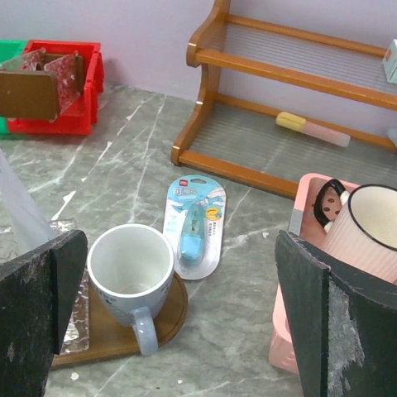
fingers to the tray located at x=166, y=318 how far
[millimeters] No need to be exact. 219 mm
What forward advance puts the fingertips level with the white mug located at x=130, y=265? [millimeters] No need to be exact. 82 mm
Whether the white mug located at x=130, y=265 is to the gripper's right. Yes or no? no
